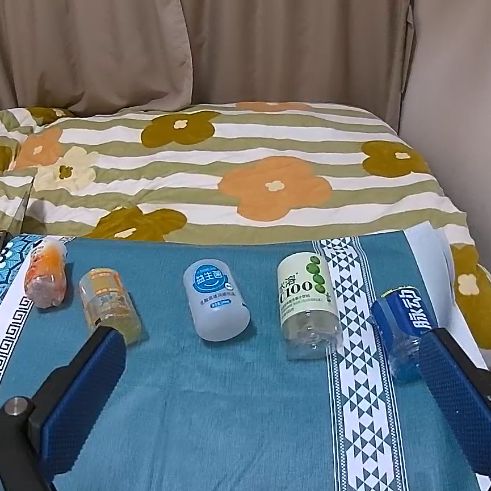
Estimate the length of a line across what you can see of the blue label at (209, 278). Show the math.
True size ≈ 3.8 cm
Endpoints: (192, 278), (227, 278)
Size in pixels = 227 - 192 = 35 px
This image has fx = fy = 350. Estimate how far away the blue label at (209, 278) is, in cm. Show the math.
Distance from the camera = focal length · true size / size in pixels = 350 · 3.8 / 35 = 38.0 cm
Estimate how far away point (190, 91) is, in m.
1.25
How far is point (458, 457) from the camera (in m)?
0.26
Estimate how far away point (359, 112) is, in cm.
134.1
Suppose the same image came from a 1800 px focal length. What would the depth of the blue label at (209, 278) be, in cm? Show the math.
Distance from the camera = focal length · true size / size in pixels = 1800 · 3.8 / 35 = 195.4 cm
